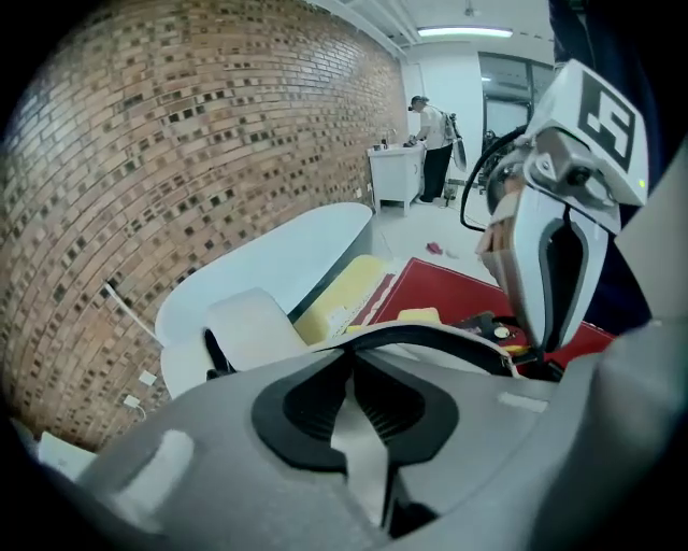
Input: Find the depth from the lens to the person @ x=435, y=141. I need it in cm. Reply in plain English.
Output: 150.5 cm, roughly.
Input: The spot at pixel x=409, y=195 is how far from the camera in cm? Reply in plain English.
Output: About 178.2 cm.
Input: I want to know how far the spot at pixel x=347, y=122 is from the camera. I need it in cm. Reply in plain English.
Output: Approximately 122.6 cm.
